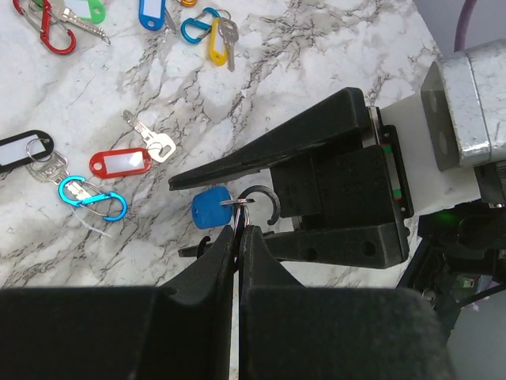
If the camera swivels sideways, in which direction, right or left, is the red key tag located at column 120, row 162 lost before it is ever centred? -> right
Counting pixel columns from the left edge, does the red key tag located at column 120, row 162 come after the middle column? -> no
